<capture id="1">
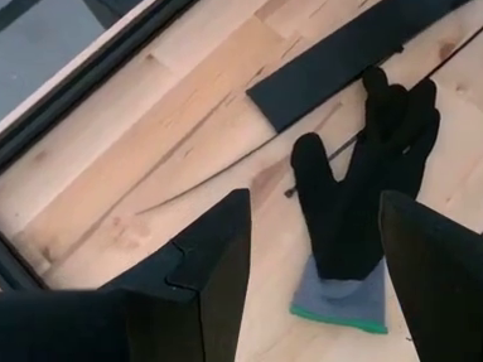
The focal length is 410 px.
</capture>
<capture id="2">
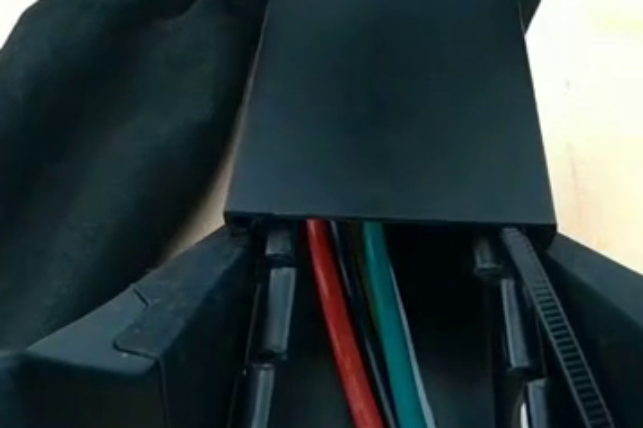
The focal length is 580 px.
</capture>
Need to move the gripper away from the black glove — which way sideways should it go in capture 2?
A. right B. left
A. right
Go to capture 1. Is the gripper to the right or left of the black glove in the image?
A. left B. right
A. left
